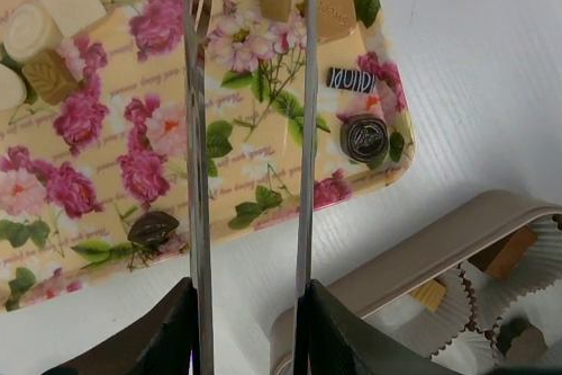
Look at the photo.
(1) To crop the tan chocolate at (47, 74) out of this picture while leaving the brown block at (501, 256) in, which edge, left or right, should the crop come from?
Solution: Left.
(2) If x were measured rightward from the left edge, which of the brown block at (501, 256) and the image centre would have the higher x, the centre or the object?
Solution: The object.
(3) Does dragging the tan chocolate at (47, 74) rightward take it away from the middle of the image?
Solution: No.
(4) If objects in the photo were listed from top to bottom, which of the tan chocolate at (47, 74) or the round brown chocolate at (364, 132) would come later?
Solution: The round brown chocolate.
